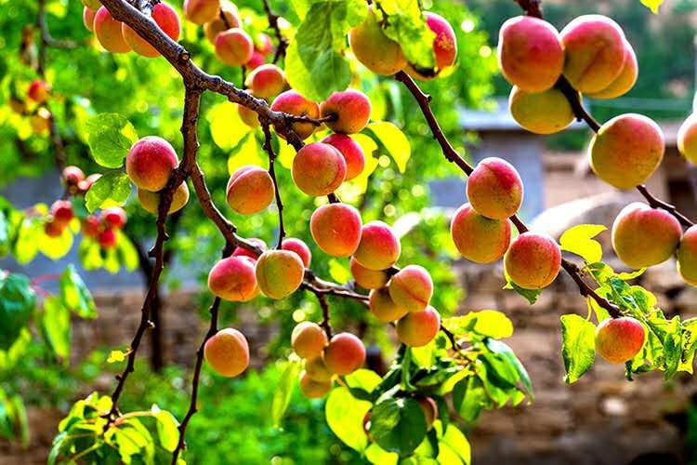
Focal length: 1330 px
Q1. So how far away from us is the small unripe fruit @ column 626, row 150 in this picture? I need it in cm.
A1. 75.6 centimetres

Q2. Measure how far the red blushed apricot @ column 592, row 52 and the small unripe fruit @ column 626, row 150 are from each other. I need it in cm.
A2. 6.2 centimetres

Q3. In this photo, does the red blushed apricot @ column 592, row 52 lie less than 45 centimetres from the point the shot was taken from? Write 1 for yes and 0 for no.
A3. 0

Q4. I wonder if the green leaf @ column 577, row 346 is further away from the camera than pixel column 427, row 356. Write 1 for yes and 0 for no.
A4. 0

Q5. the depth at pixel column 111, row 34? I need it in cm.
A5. 104.3 centimetres

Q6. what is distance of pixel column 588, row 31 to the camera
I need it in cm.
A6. 73.7 centimetres

